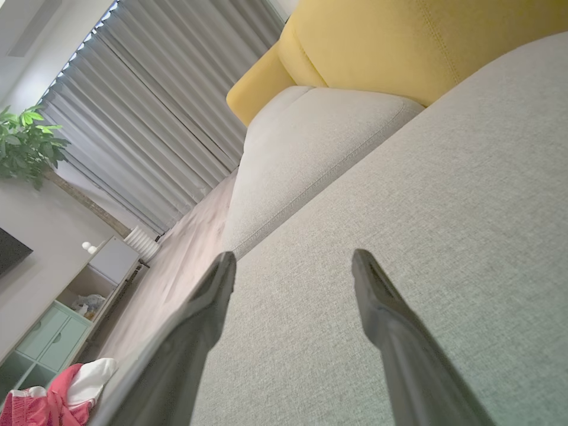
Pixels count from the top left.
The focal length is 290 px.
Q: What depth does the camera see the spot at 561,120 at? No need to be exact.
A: 22 centimeters
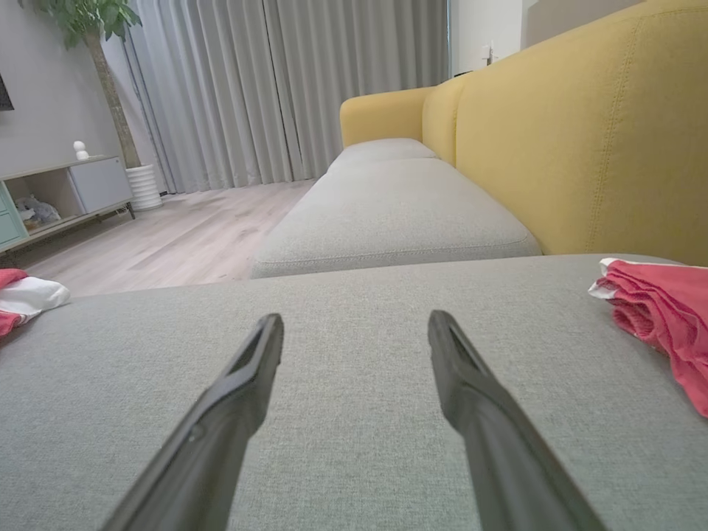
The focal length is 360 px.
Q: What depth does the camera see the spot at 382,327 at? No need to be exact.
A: 33 centimeters
